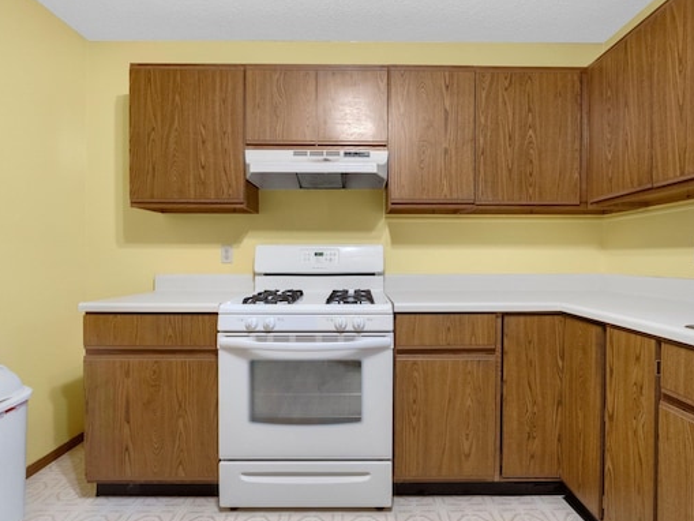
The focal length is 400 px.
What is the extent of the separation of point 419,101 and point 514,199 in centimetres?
71

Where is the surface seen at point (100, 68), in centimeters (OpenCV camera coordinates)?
(-148, -115, 247)

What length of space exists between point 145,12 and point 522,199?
2243 millimetres

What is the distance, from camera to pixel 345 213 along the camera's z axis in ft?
7.91

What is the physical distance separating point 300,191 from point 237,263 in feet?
1.90

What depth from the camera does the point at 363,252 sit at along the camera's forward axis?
2.32m

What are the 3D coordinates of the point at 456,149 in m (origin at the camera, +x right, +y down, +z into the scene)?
(0.57, -0.58, 2.06)

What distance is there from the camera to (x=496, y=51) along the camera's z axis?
2.38 metres

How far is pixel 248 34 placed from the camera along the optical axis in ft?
7.77

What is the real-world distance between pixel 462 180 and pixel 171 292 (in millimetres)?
1767

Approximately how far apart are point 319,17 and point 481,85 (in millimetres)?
946

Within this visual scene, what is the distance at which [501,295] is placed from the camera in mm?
2146

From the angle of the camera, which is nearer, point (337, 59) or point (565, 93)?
point (565, 93)

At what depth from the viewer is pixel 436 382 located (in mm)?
1782

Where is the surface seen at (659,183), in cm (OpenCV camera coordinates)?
(122, -30, 152)

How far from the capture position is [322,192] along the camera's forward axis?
7.89 ft

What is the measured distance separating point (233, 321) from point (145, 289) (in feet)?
3.35

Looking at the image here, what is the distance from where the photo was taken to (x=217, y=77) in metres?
2.07

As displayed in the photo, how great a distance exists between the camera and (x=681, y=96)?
138 centimetres
